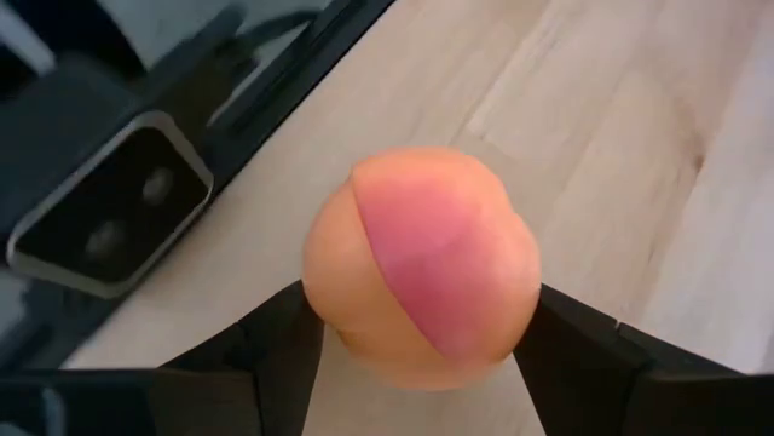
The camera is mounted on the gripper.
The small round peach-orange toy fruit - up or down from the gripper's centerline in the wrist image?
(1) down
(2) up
(2)
